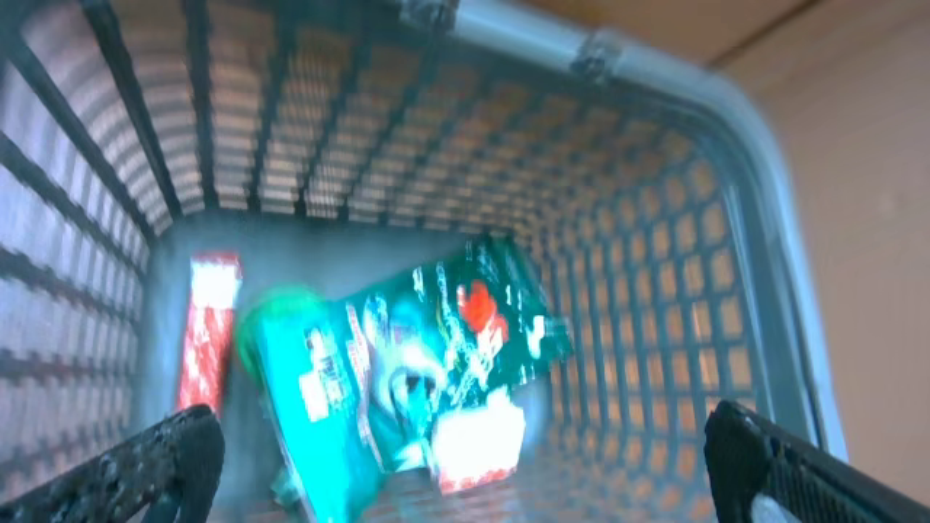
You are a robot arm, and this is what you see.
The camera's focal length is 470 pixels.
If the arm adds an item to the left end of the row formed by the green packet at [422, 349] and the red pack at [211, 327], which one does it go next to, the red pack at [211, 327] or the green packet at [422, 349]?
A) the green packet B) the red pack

B) the red pack

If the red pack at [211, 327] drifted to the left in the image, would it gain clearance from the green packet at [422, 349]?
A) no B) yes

B) yes

